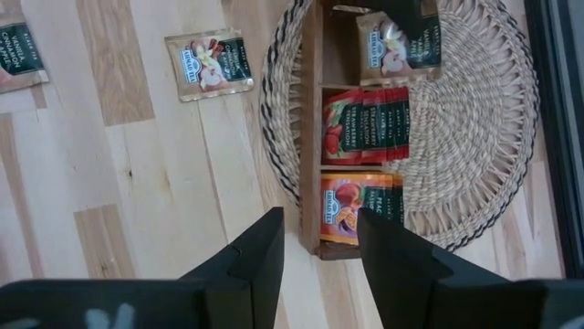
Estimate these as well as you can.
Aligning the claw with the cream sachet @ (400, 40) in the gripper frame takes 3.4 inches right and 2.7 inches up.
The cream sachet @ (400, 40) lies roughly 8.9 inches from the fingertips.
